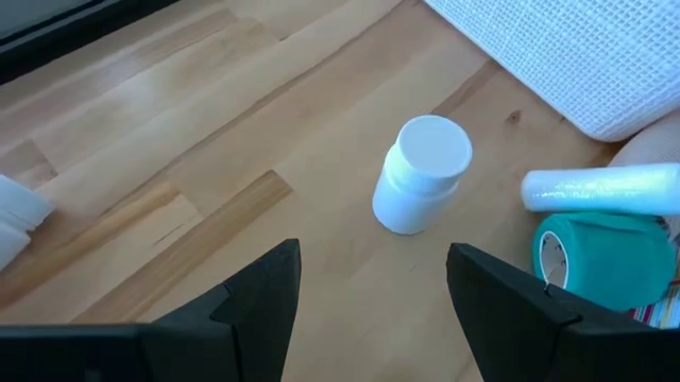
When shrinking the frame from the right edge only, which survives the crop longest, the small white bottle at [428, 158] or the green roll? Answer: the small white bottle
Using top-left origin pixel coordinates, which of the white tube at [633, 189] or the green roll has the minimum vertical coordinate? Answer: the white tube
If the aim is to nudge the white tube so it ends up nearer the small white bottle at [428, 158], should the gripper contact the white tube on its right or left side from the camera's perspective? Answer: right
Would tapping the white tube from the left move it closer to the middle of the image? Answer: no
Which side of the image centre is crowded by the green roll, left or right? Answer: right
